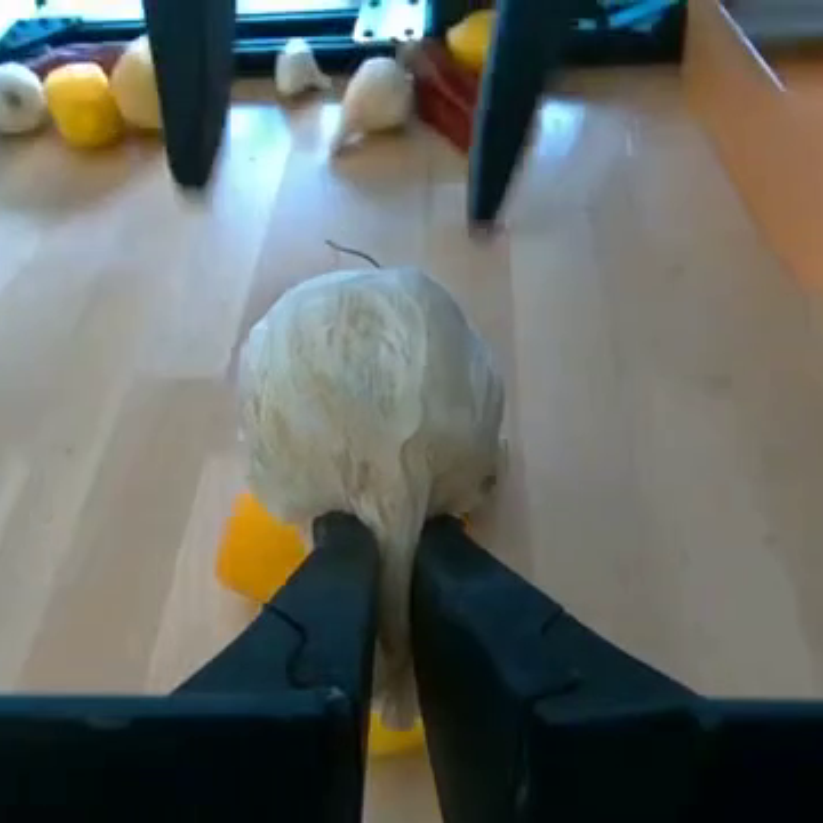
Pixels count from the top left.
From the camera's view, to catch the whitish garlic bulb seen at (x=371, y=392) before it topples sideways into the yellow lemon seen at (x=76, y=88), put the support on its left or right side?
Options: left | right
left
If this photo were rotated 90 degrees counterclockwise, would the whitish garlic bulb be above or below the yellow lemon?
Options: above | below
above
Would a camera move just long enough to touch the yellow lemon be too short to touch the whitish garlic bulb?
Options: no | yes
no
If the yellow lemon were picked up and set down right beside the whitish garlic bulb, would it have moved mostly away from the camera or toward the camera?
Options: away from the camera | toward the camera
toward the camera
